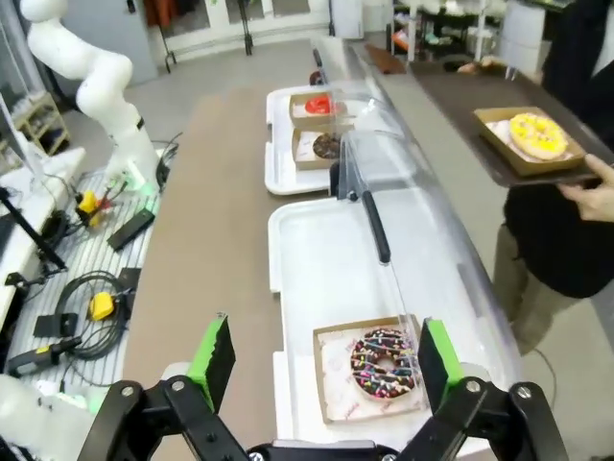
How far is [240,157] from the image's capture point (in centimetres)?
78.9

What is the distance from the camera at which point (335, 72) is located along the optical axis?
637 millimetres

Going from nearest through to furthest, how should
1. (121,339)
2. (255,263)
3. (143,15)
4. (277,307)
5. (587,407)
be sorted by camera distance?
(277,307)
(255,263)
(121,339)
(587,407)
(143,15)

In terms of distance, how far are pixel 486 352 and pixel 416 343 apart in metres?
0.109

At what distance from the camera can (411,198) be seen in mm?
616

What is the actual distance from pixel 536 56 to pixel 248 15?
3.265 m

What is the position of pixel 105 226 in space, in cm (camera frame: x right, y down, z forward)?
(-60.1, -3.4, 90.9)

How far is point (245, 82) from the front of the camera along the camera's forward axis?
10.270 ft

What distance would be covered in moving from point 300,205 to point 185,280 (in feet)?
0.799

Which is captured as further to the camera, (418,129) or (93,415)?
(418,129)

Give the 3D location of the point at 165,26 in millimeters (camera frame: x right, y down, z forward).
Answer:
(-1720, -2540, 3406)

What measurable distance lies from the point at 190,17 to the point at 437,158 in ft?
11.506

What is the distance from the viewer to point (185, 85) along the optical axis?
331.4 cm

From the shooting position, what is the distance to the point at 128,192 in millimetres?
974

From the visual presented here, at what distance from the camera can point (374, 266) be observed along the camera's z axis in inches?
21.42

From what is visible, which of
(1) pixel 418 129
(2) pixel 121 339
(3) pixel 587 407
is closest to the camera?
(2) pixel 121 339

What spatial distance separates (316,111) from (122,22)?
3.694 meters

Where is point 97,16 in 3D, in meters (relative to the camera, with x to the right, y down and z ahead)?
(-2.389, -2.497, 2.844)

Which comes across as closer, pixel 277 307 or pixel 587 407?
pixel 277 307

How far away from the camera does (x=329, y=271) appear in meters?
0.547

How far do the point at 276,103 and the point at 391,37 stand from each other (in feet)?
9.794

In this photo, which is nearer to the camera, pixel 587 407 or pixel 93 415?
pixel 93 415

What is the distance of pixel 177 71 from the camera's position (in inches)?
144.70
